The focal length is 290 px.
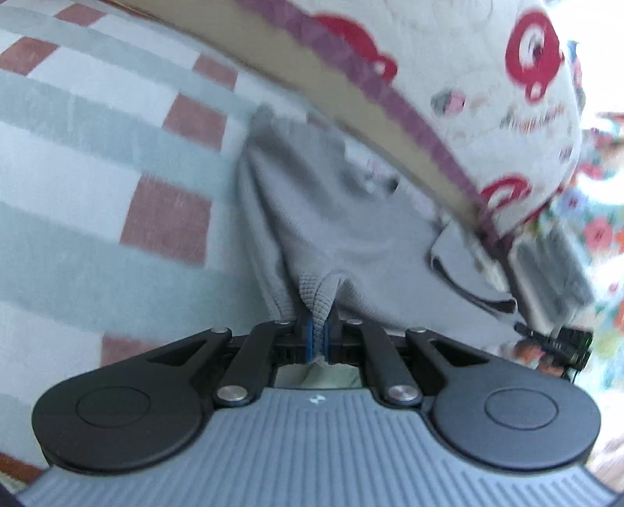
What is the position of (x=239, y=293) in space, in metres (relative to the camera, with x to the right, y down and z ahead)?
(-0.057, 0.039, 0.216)

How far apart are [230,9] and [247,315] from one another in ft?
1.444

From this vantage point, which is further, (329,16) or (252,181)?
(329,16)

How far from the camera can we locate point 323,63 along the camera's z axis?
43.5cm

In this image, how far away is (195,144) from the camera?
0.253 meters

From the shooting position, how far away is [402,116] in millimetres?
543

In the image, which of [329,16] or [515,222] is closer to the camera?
[329,16]

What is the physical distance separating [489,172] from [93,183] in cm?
85.3

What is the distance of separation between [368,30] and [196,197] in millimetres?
398

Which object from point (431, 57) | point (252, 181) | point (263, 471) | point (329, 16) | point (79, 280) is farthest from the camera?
point (431, 57)

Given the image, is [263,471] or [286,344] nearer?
[263,471]

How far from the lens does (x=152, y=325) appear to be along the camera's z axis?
0.518 feet

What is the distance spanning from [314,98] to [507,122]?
0.475 meters

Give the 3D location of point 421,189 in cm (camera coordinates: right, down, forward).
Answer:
(28.2, -14.0, 72.2)

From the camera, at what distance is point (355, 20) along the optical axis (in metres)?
0.365

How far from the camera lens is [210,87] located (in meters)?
0.310

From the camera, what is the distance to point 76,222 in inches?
5.74

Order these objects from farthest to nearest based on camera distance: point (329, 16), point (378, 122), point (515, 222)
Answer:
point (515, 222) > point (378, 122) > point (329, 16)

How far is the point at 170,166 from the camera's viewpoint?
0.222 metres

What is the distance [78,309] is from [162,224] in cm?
9.1

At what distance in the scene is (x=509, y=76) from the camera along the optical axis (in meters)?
0.449

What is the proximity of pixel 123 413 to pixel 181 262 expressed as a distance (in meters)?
0.158

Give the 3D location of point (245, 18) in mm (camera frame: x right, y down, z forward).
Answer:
(-109, -352, 348)
